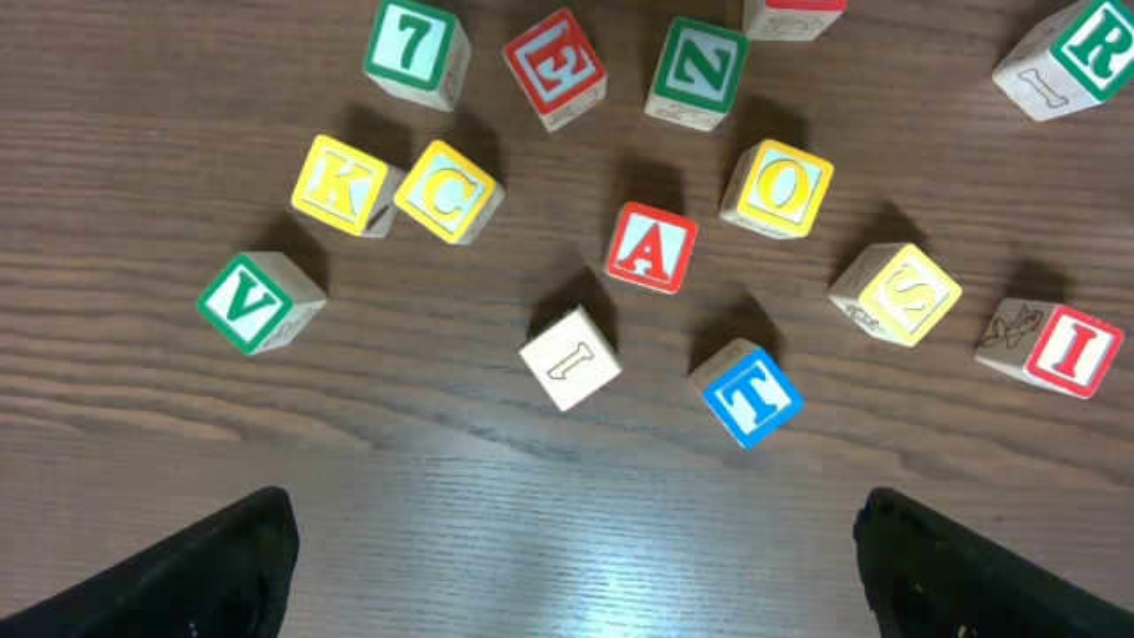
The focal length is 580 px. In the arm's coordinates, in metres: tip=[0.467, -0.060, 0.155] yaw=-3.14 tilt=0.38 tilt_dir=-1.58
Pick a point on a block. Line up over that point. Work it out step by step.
Block: pixel (261, 300)
Spot straight below the gripper: (568, 381)
Error right in the picture ≈ -0.120 m
Error up in the picture ≈ 0.030 m
Picture right, in the arm's axes = (cos(yaw), sin(yaw)) = (cos(-3.14), sin(-3.14)) = (-1.000, -0.002)
Picture up, in the arm's axes = (-sin(yaw), cos(yaw)) = (0.002, -1.000)
Move = error right · picture right + error up · picture up = -0.120 · (-1.000, -0.002) + 0.030 · (0.002, -1.000) = (0.120, -0.030) m
Goal = tip + move = (0.467, -0.060) + (0.120, -0.030) = (0.587, -0.090) m
Length of the move = √(0.120² + (-0.030)²) = 0.124 m
Lined up before the move (within 0.02 m)? 0.124 ≥ 0.02, so no
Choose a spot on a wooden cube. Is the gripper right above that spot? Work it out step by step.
Wooden cube: pixel (1046, 344)
Spot straight below the gripper: (568, 381)
Error right in the picture ≈ 0.185 m
Error up in the picture ≈ 0.017 m
Picture right, in the arm's axes = (cos(yaw), sin(yaw)) = (cos(-3.14), sin(-3.14)) = (-1.000, -0.002)
Picture up, in the arm's axes = (-sin(yaw), cos(yaw)) = (0.002, -1.000)
Move = error right · picture right + error up · picture up = 0.185 · (-1.000, -0.002) + 0.017 · (0.002, -1.000) = (-0.185, -0.017) m
Goal = tip + move = (0.467, -0.060) + (-0.185, -0.017) = (0.282, -0.077) m
Length of the move = √((-0.185)² + (-0.017)²) = 0.186 m
Lined up (within 0.02 m)? 0.186 ≥ 0.02, so no
